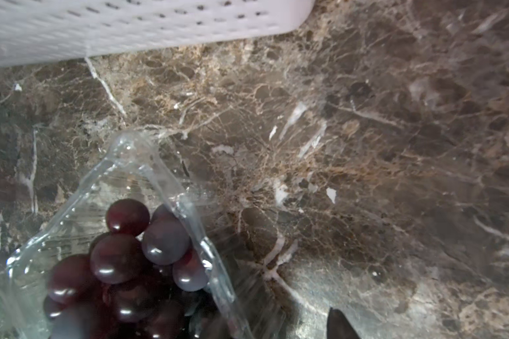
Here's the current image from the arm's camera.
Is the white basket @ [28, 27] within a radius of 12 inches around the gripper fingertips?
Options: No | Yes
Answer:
Yes
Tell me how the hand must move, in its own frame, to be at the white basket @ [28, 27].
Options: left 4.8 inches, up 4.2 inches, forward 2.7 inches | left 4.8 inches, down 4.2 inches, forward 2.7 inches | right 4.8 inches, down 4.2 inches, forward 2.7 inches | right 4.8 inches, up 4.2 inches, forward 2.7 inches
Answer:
left 4.8 inches, up 4.2 inches, forward 2.7 inches
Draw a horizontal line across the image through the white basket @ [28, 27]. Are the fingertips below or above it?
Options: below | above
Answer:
below
